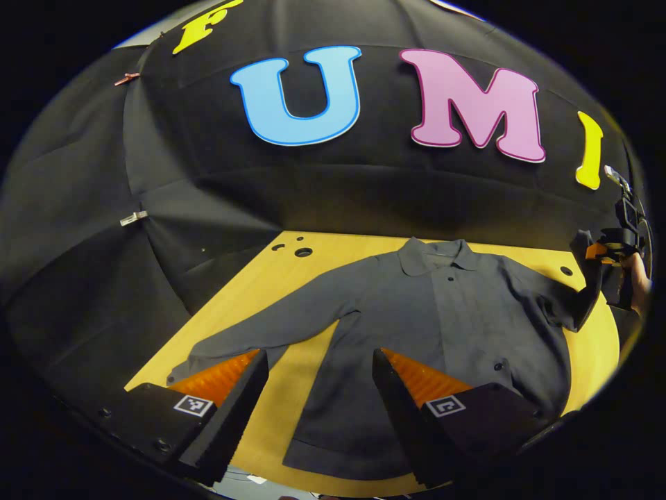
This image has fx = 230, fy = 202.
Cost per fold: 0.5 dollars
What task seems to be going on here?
Folding a garment
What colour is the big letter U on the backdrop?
The letter U is light blue.
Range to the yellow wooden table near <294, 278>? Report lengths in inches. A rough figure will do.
Close to 22 inches.
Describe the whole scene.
A garment with a collar and long sleeves is spread out on a wooden surface, with a gripper's two jaws in the foreground. Behind it hangs dark fabric decorated with big colourful letters. Another gripper-like device is held by a hand at the right edge.
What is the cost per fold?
0.5 dollars
